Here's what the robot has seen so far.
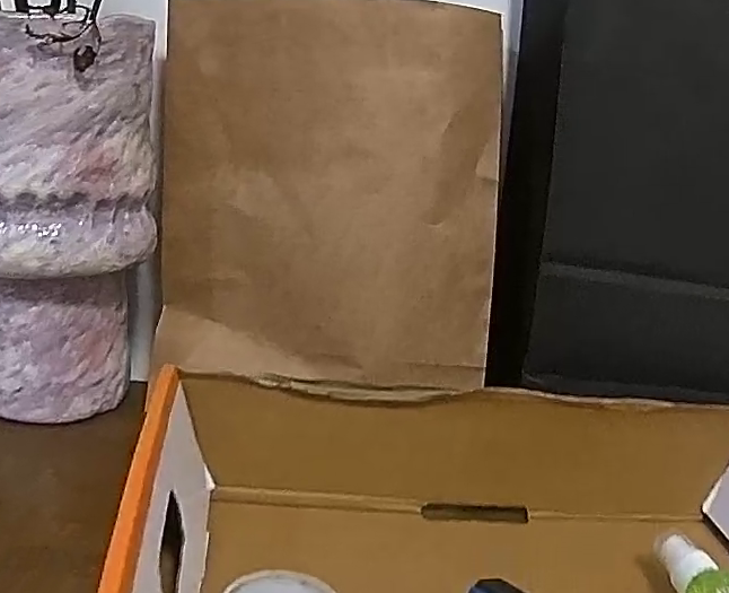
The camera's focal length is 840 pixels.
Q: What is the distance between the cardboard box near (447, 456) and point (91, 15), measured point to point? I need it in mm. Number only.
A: 303
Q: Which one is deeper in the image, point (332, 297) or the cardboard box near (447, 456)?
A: point (332, 297)
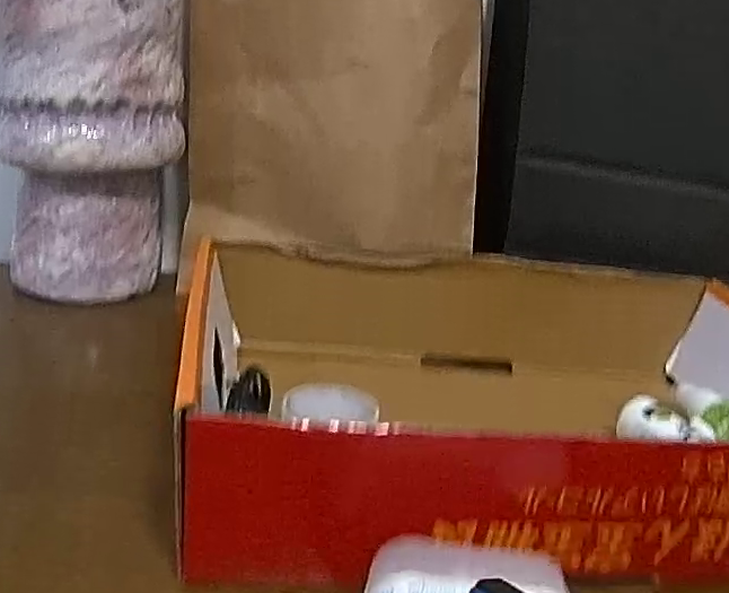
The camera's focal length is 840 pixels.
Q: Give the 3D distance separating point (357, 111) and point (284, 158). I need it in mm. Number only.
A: 62
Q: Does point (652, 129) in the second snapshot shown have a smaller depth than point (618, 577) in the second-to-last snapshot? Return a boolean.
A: False
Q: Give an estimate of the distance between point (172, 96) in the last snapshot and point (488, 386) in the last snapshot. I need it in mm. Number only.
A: 286
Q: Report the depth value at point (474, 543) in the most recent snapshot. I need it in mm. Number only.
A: 300
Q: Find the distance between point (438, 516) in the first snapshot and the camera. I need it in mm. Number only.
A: 434
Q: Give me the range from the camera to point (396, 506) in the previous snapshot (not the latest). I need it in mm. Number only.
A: 437
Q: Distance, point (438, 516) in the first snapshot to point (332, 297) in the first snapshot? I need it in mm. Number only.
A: 152
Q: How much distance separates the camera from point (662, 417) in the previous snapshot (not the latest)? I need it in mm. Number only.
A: 444
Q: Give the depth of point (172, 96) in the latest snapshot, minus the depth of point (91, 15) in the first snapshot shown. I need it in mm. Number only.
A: 135
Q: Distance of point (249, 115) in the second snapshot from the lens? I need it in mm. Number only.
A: 594
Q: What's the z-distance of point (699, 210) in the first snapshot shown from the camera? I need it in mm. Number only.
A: 475
